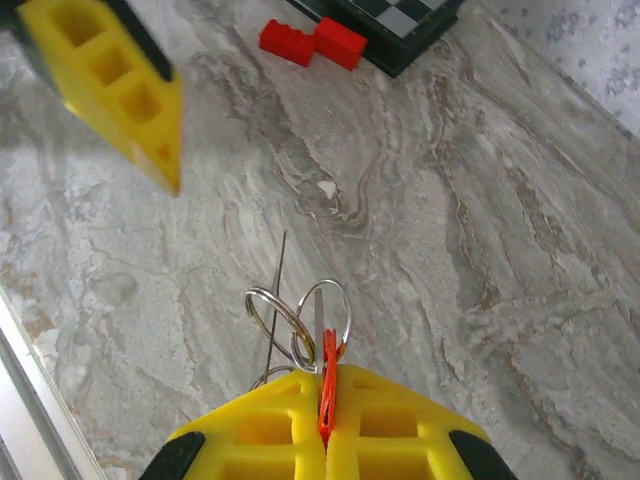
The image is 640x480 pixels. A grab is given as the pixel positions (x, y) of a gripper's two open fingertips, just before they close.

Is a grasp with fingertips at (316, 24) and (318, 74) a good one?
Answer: Yes

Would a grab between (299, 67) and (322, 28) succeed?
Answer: Yes

